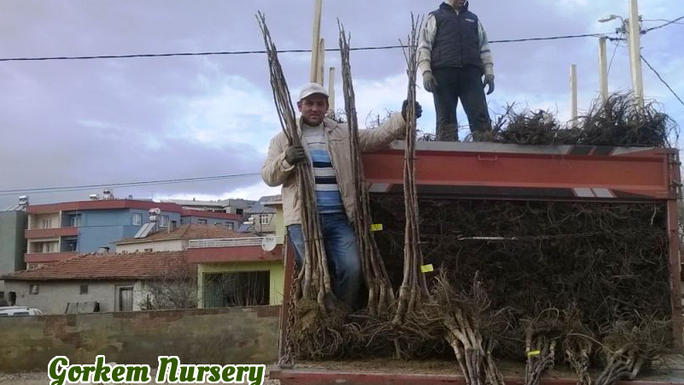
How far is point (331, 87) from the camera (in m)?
6.26
